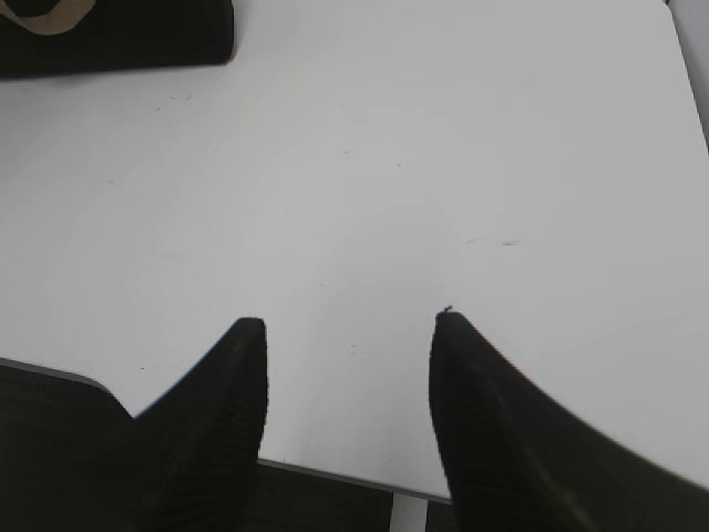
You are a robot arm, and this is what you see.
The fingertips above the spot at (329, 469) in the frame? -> Yes.
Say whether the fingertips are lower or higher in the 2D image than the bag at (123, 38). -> The fingertips are lower in the 2D image.
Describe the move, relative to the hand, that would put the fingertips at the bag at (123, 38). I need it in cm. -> 17.3 cm left, 4.3 cm up and 36.6 cm forward from the fingertips.
